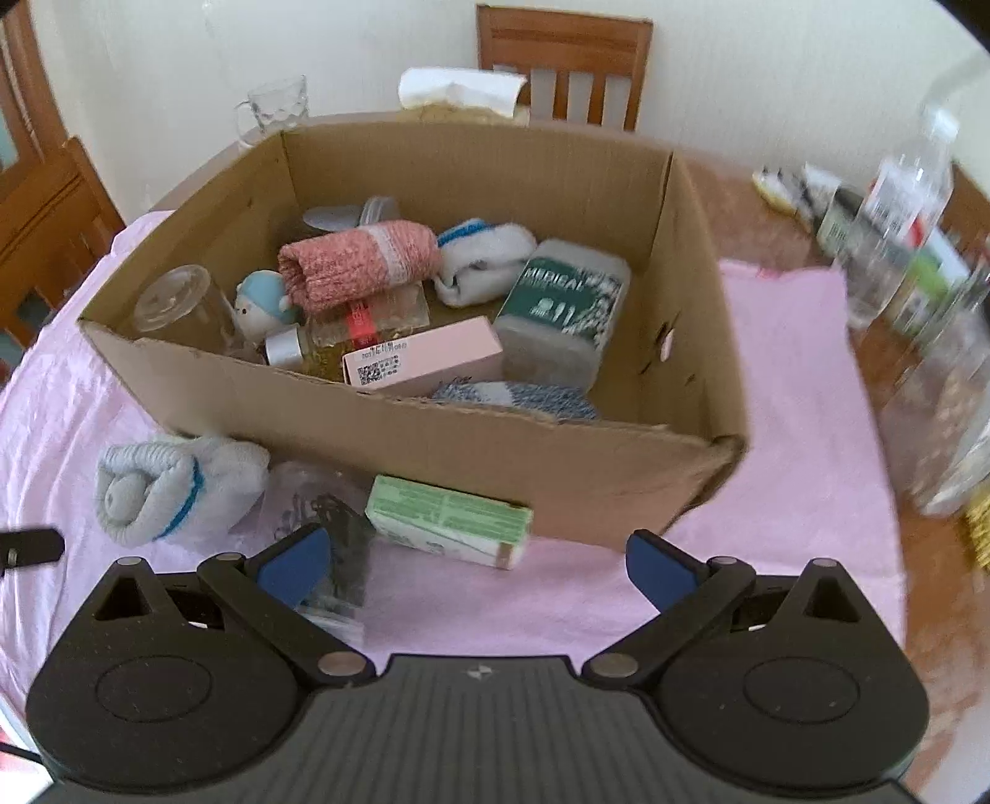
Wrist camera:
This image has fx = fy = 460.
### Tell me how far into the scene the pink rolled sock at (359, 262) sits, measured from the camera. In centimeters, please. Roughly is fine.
Approx. 23 centimeters.

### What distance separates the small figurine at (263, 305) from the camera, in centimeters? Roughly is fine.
Approx. 25 centimeters.

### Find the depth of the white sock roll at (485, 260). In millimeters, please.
Approx. 267 millimeters.

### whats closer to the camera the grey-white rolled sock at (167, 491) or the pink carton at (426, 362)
The grey-white rolled sock.

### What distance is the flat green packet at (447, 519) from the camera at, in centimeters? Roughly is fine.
Approx. 17 centimeters.

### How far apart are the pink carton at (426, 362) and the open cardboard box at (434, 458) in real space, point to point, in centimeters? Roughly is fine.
Approx. 8 centimeters.

